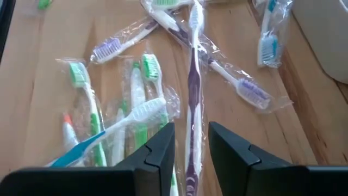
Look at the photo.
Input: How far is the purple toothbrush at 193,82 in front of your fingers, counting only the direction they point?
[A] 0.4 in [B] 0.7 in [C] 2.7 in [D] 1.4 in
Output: [C]
